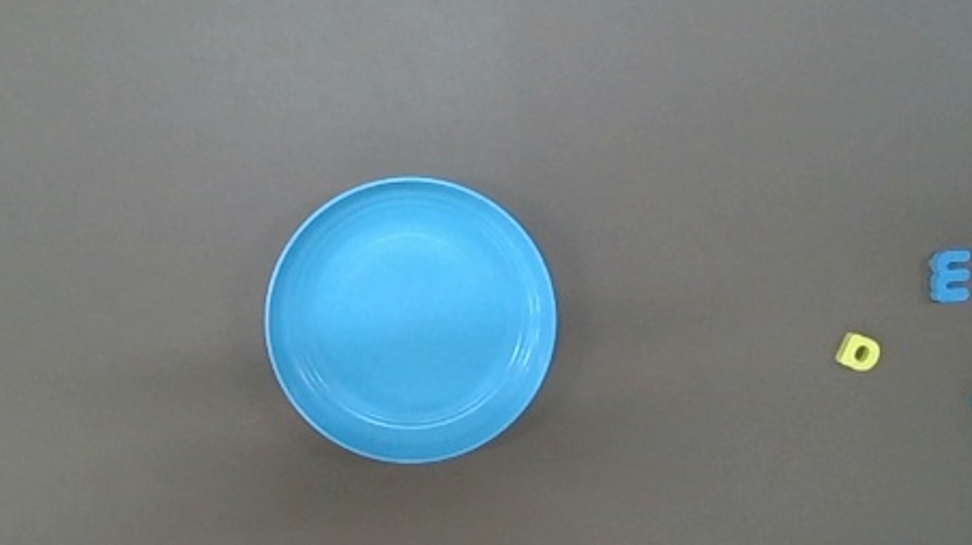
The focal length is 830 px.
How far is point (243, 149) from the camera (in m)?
0.576
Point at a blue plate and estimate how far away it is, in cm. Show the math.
Position in the image: (408, 316)
Edges: (267, 320), (554, 320)
Size in the image = 554 - 267 = 287 px
Real size ≈ 19.5 cm
Distance from the camera = focal length × real size / size in the image = 830 × 19.5 / 287 = 56.4 cm
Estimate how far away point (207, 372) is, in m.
0.594
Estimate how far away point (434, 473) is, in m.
0.603
